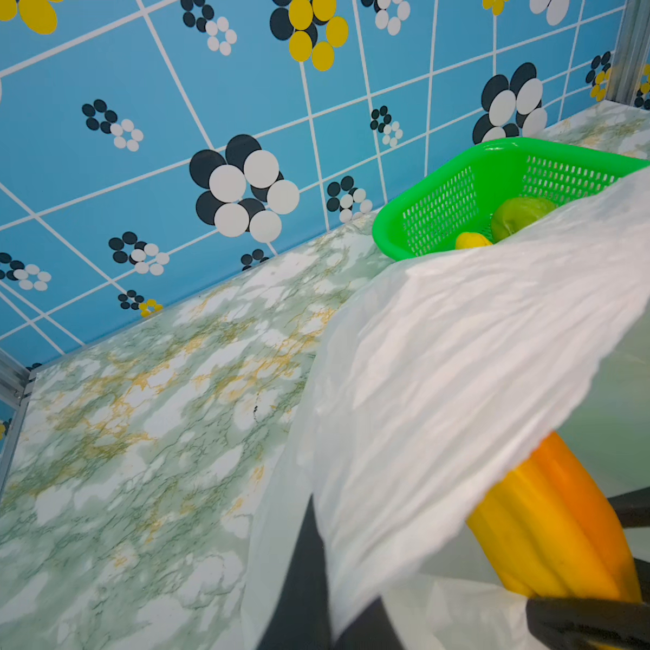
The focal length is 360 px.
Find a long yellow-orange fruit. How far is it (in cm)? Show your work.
Position in the image: (555, 528)
Opposite edges: (501, 581), (610, 507)
Span in pixels = sqrt((610 - 501)**2 + (581 - 507)**2) = 132 px
Physical span ~ 5.3 cm
Depth = focal length * physical span / span in pixels = 360 * 5.3 / 132 = 14.5 cm
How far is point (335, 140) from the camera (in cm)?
58.3
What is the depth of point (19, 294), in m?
0.54
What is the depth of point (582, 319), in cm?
7.4
